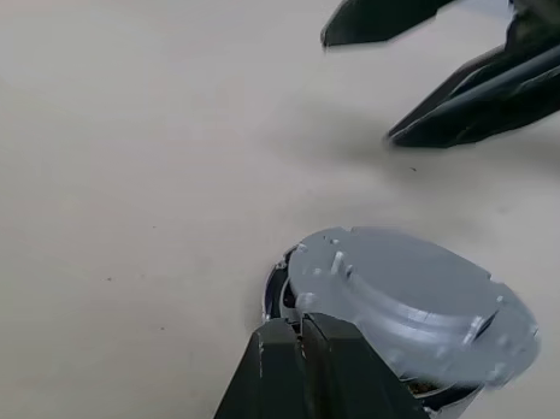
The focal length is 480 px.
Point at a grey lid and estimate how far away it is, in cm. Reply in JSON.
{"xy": [408, 302], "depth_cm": 13.1}
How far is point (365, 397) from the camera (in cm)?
6.7
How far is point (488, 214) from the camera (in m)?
0.236
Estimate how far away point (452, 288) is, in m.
0.143
